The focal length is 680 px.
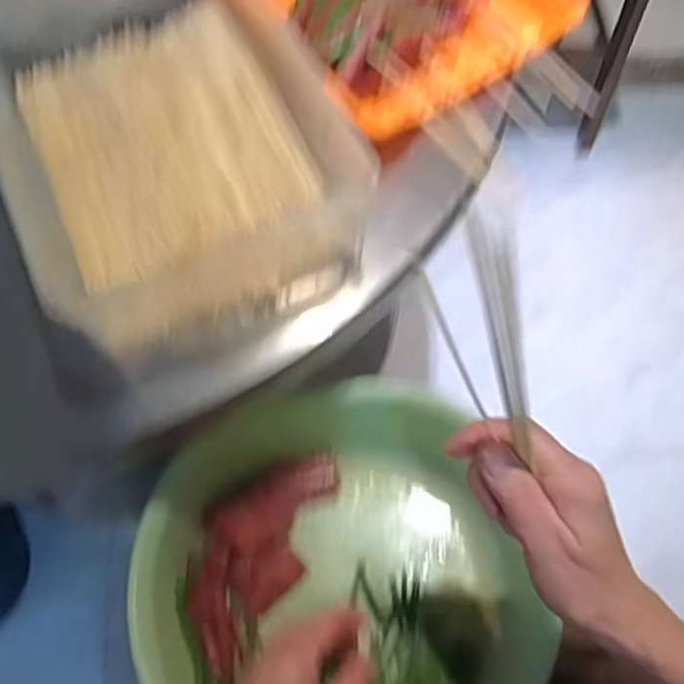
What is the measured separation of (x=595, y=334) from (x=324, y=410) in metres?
0.78

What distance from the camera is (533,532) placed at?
0.34 meters

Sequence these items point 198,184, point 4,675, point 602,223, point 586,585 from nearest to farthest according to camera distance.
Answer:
1. point 586,585
2. point 198,184
3. point 4,675
4. point 602,223

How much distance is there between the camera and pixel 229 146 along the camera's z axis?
0.49m

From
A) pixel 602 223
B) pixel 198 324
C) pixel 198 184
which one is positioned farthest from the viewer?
pixel 602 223

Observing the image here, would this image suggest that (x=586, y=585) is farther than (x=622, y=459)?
No

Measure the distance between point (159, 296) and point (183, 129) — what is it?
0.506 feet

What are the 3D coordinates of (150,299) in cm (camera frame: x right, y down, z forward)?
(-11.2, -2.5, 40.9)

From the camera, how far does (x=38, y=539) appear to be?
109.6 centimetres

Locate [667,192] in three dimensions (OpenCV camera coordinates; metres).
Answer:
(0.663, -0.304, 1.360)

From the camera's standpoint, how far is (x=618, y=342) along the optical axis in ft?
3.84

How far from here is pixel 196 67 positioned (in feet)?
1.71

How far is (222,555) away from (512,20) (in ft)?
1.55

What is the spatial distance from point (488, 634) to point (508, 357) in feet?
2.44

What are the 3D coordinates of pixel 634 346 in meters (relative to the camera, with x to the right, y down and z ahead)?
(0.510, 0.009, 1.161)

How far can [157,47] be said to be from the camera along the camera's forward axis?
531mm

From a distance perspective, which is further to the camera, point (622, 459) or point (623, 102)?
point (623, 102)

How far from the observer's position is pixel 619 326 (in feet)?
3.89

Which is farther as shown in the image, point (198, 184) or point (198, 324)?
point (198, 184)

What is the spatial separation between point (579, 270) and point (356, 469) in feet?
2.75

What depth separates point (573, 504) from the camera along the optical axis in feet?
1.09

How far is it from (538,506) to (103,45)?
46.0 cm

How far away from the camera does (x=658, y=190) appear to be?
1363 millimetres
